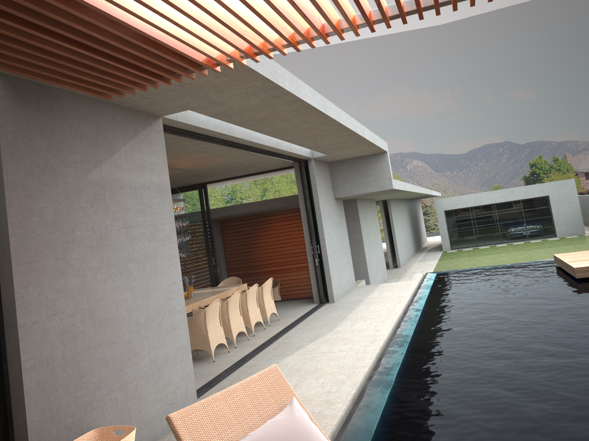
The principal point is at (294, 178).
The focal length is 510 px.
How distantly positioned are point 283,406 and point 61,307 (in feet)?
7.71

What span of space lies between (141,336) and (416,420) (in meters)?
2.61

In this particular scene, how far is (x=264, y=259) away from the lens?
16.6 metres

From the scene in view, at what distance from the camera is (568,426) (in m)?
3.88

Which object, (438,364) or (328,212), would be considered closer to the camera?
(438,364)

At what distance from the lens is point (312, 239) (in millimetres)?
11317

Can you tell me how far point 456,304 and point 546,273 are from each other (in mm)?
3229

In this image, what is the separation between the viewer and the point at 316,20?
3.37m

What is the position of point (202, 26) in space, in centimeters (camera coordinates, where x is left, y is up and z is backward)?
(55, 91, -306)

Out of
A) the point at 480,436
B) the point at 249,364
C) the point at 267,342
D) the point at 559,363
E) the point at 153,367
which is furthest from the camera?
the point at 267,342

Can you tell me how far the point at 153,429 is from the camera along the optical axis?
4.76m

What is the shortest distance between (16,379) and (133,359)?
123cm

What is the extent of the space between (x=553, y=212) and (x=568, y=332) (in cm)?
2124

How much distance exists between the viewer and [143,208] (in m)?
5.20

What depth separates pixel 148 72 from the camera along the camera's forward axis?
381 cm

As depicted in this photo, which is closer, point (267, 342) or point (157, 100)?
point (157, 100)

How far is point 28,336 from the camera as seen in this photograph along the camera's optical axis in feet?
12.0

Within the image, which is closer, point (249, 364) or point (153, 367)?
point (153, 367)

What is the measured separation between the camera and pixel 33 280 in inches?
148

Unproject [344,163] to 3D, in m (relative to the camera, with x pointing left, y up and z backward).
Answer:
(-1.25, 0.37, -12.79)

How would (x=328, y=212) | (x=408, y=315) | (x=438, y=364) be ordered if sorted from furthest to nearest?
(x=328, y=212) → (x=408, y=315) → (x=438, y=364)

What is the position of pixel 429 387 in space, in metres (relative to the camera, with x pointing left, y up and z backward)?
(-1.37, -2.13, -5.15)

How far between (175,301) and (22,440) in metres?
2.09
